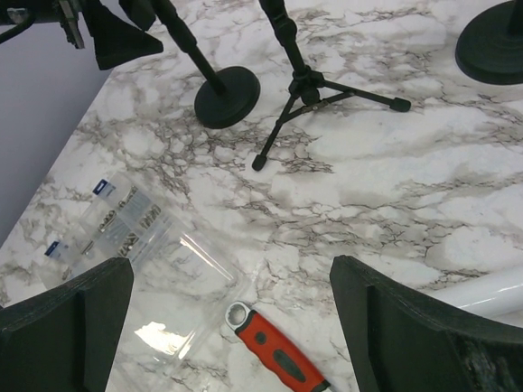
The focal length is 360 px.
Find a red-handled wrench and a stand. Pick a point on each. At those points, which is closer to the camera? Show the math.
Red-handled wrench: pixel (282, 357), depth ≈ 35.1 cm
Stand: pixel (308, 80), depth ≈ 41.1 cm
Depths: 35.1 < 41.1
Closer: red-handled wrench
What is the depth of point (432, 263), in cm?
34.1
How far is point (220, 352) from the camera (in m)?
0.397
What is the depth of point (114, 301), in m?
0.130
